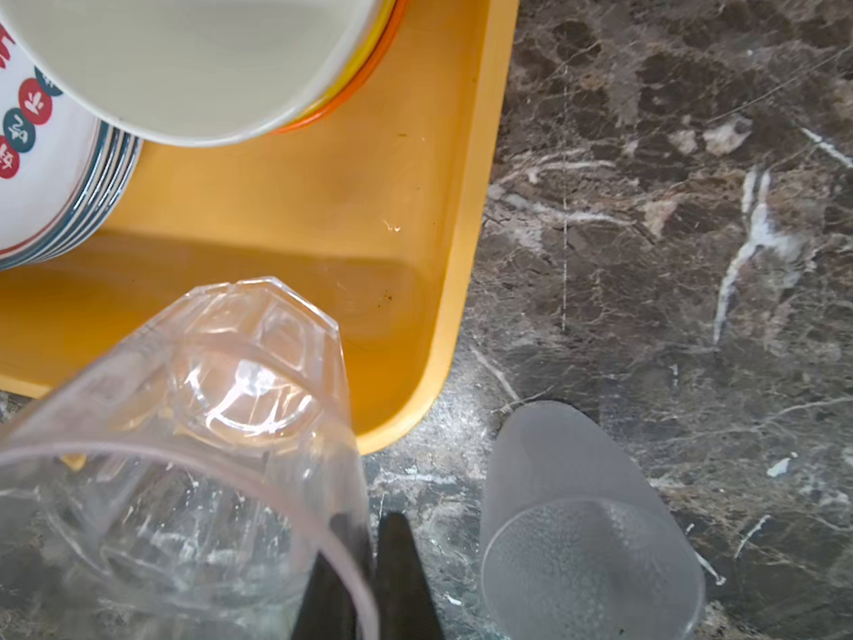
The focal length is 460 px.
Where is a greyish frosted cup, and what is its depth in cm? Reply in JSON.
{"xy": [584, 533], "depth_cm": 15.7}
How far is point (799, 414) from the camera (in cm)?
20.6
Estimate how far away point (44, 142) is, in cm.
20.8
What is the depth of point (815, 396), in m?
0.203
